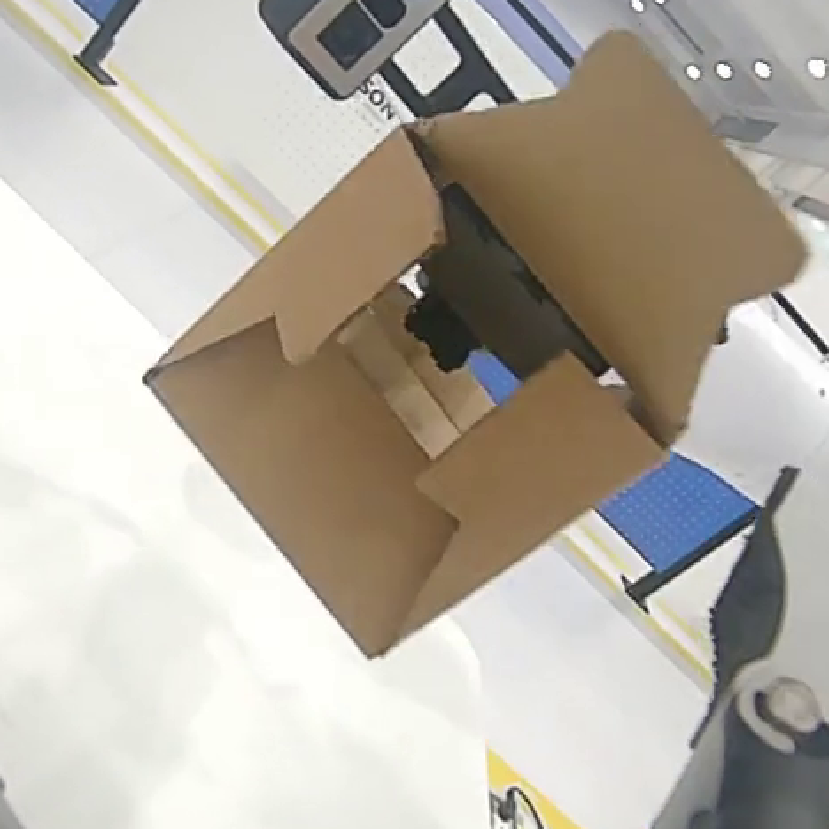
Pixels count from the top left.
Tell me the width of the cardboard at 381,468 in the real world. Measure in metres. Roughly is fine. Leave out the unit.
0.08
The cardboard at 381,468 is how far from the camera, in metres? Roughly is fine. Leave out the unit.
0.18
